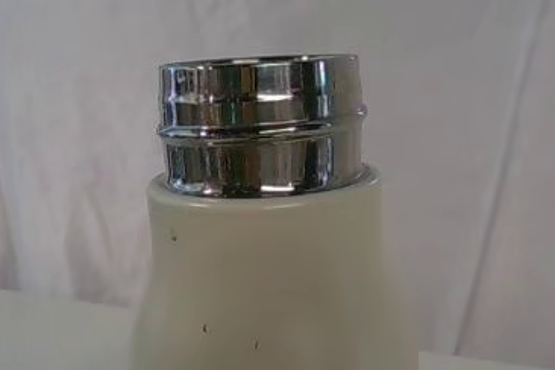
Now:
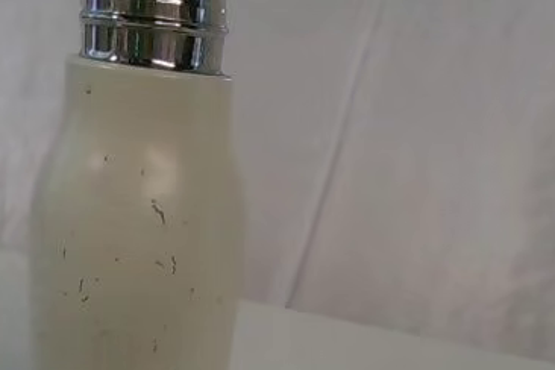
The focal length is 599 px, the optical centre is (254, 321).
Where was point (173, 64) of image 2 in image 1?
[290, 186]
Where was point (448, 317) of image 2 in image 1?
out of view
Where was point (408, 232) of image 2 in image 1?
out of view
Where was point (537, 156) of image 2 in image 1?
out of view
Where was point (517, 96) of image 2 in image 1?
out of view
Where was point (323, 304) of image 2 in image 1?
[502, 346]
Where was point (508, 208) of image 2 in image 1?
out of view
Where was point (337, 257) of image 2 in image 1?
[515, 291]
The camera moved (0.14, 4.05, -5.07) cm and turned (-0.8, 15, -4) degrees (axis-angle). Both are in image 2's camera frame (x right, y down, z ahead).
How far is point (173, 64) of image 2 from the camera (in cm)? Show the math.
Match in image 1: (290, 186)
Lens distortion: small
Without the rotation = (290, 186) rotated by (0.8, -15, 4) degrees = (141, 172)
Parallax in y = 172 - 64 = 108 px
Pixels from centre = 172 - 321 = -149 px
Depth = (focal length · move down - pixels from centre · move ahead) / parallax = (599 · 4.05 - (-149) · (-5.07)) / 108 = (2425.95 - 755.43) / 108 = 1670.52 / 108 = 15.5 cm
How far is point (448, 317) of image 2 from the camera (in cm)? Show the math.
Match in image 1: out of view, so can't triangulate
Depth ≈ 57.5 cm
